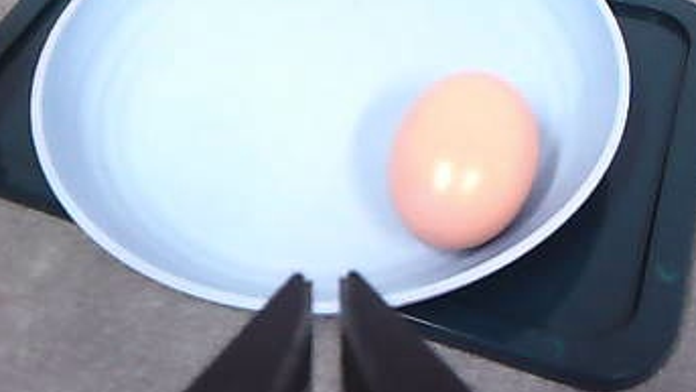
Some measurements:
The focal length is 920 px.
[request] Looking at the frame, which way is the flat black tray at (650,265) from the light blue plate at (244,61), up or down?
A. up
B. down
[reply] B
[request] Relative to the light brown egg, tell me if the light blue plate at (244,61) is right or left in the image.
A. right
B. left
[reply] B
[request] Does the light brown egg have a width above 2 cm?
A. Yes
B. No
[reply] A
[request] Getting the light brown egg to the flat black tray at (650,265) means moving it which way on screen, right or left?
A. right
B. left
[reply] A
